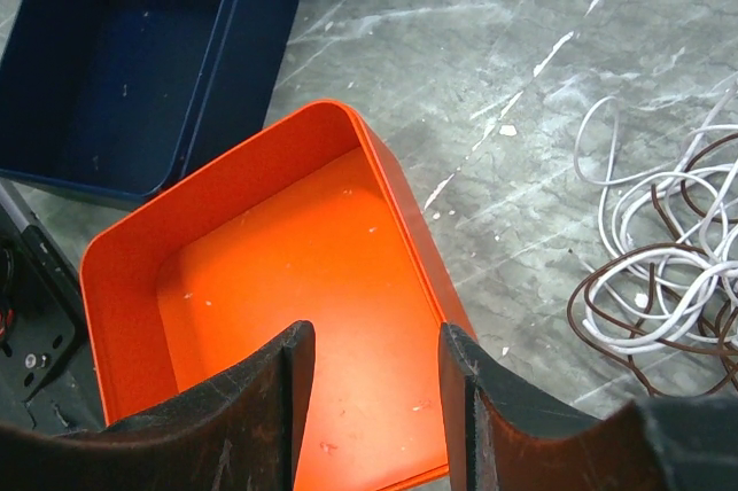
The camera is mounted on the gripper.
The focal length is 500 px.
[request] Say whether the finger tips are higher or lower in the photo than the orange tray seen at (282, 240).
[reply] In the photo, the finger tips appear lower than the orange tray seen at (282, 240).
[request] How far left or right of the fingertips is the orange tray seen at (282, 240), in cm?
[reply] Probably 6.3 cm left.
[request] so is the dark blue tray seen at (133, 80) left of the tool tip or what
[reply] Yes
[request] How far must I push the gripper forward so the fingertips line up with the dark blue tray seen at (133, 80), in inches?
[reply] Still 10.7 in.
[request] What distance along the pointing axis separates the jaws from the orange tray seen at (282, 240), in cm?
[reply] 12.9 cm from the fingertips.
